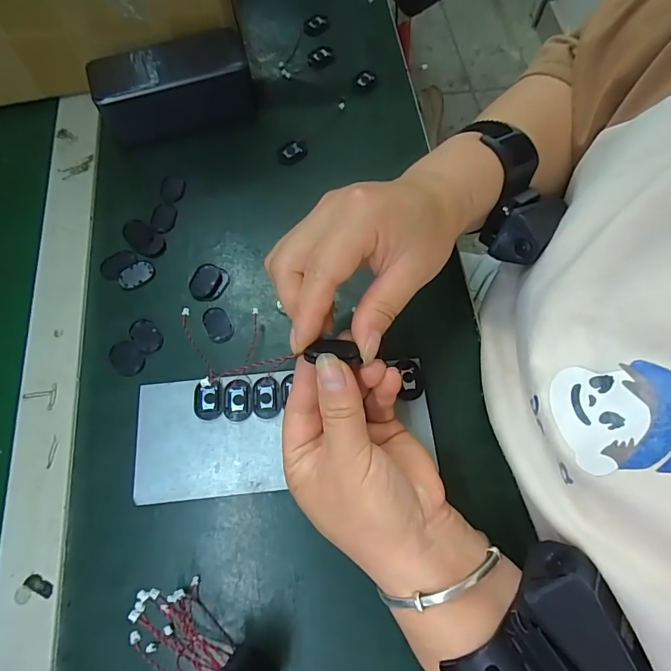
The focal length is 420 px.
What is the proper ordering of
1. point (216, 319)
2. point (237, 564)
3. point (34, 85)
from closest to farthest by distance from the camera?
point (237, 564) → point (216, 319) → point (34, 85)

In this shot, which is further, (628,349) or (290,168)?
(290,168)

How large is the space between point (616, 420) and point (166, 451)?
26.0cm

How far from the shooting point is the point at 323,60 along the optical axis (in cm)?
42.1

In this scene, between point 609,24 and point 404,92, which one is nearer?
point 609,24

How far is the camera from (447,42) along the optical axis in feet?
5.18

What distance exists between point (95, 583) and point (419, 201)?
292 mm

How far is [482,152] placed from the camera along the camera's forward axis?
10.16 inches

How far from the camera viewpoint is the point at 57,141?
0.39 meters

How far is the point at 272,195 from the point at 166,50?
157 millimetres

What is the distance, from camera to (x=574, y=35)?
294 millimetres

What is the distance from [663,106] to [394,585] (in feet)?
0.87

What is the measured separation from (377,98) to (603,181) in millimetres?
257

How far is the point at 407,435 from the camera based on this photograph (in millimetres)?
248

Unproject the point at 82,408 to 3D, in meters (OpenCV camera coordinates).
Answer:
(-0.176, 0.051, 0.295)

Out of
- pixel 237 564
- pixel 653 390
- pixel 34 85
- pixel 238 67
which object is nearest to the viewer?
pixel 653 390

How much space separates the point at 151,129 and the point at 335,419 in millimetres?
314

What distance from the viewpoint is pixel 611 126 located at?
251 millimetres

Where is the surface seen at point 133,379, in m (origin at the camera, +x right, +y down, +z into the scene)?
(-0.145, 0.032, 0.302)

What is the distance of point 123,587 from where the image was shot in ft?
0.84

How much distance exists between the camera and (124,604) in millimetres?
254

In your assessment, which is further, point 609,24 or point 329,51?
point 329,51

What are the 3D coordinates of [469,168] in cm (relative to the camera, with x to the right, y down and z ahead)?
(7.9, -9.9, 25.0)
